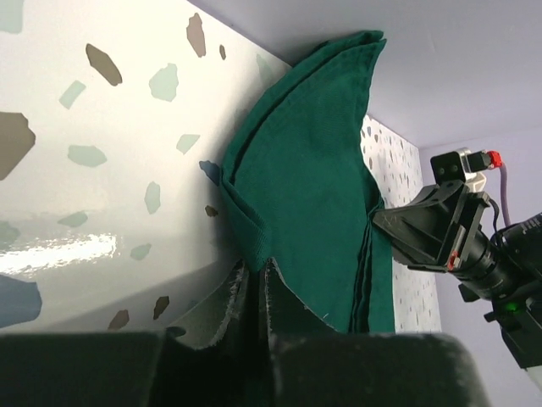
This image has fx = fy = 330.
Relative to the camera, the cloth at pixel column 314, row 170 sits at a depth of 22 cm.
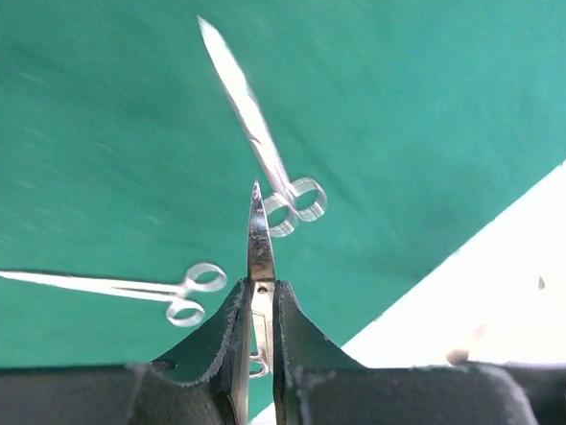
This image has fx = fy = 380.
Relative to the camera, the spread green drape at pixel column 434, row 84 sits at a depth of 24 cm.
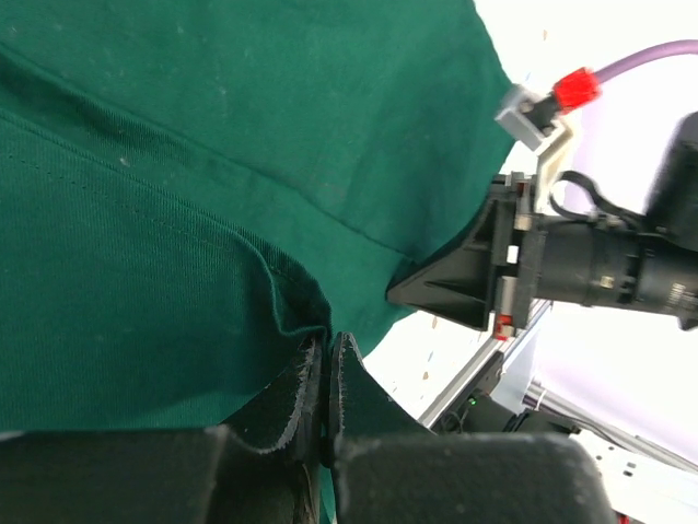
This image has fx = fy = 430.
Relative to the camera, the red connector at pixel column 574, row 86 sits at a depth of 21 cm.
